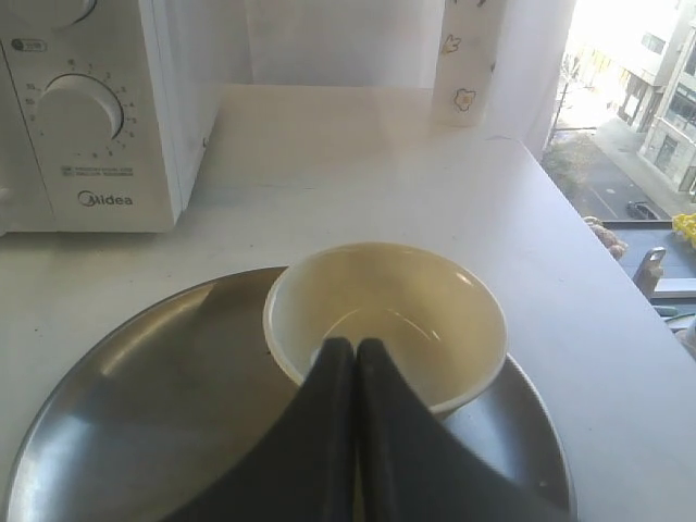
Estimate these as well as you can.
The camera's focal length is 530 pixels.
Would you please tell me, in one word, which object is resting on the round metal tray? Bowl
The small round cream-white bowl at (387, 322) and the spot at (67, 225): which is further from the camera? spot at (67, 225)
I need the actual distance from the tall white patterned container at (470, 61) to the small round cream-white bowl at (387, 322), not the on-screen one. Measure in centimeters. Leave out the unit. 35.4
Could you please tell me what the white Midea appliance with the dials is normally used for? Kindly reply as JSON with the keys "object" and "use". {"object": "microwave oven", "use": "heating food"}
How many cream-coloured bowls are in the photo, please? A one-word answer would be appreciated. One
